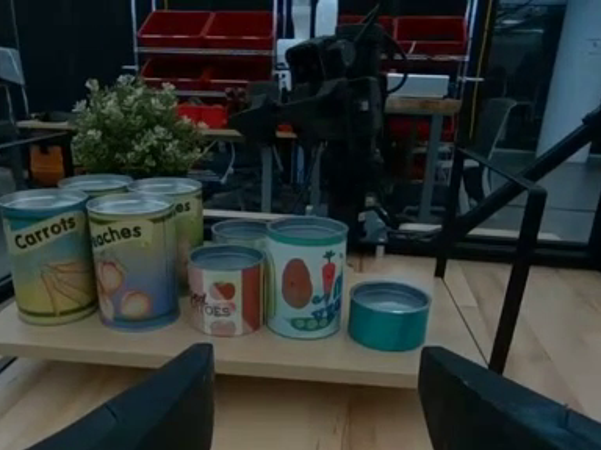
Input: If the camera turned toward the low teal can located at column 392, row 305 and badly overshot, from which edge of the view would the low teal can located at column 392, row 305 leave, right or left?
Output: left
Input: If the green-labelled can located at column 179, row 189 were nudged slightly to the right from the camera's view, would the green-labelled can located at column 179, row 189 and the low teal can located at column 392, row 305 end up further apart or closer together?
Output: closer together
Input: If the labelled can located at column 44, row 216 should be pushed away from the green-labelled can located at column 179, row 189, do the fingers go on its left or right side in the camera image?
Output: right
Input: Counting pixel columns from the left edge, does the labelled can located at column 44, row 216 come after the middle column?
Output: no
